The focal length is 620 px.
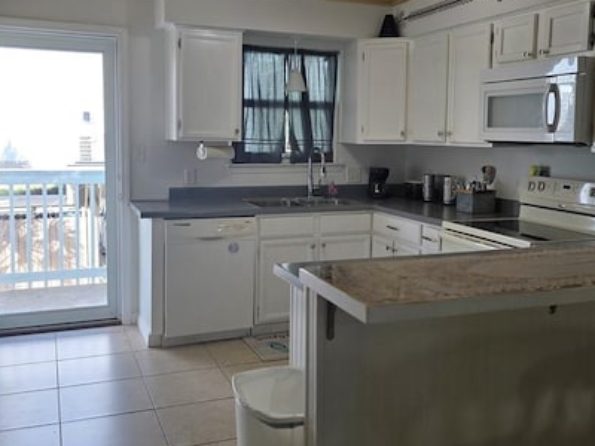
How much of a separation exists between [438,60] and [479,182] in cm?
87

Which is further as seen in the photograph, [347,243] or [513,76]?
[347,243]

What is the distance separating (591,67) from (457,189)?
5.03ft

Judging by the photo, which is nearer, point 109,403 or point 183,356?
point 109,403

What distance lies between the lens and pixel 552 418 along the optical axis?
82.1 inches

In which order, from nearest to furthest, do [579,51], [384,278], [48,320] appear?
[384,278]
[579,51]
[48,320]

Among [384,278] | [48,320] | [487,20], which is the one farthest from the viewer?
[48,320]

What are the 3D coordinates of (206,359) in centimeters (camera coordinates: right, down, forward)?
(-56, 83, 387)

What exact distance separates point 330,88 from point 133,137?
62.0 inches

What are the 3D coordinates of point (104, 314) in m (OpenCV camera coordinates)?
(-1.39, 0.66, 4.54)

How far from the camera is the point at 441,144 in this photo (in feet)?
13.8

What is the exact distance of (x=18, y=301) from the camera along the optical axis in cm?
441

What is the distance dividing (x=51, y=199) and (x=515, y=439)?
3482 millimetres

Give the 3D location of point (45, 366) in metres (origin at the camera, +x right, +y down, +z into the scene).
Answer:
(-1.47, 0.84, 3.70)

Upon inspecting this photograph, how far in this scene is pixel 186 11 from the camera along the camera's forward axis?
402cm

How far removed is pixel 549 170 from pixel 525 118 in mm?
518

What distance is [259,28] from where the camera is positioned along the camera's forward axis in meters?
4.27

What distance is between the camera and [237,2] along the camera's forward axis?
4162 mm

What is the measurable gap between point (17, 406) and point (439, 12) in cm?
344

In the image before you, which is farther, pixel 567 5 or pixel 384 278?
pixel 567 5

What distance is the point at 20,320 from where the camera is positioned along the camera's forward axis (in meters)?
4.30

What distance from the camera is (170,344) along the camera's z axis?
407cm

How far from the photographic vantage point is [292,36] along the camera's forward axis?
4540mm
